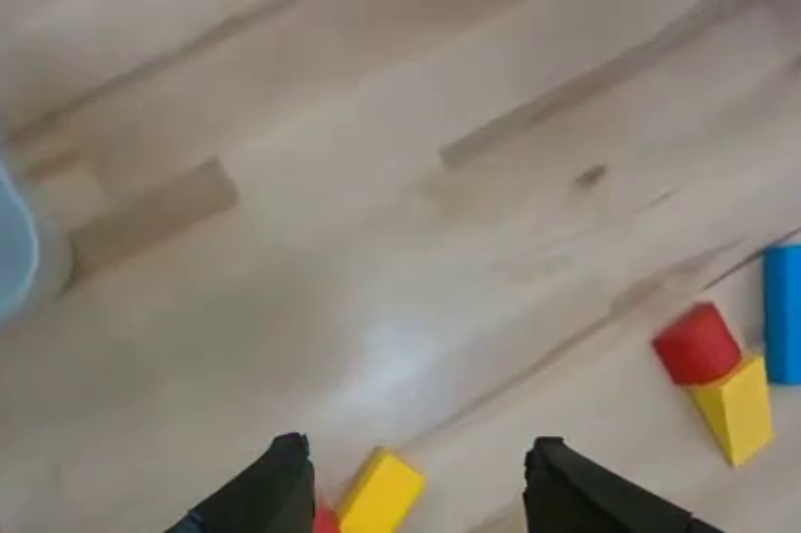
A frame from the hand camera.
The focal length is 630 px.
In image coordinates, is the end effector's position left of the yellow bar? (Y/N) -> N
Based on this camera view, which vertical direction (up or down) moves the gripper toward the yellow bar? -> down
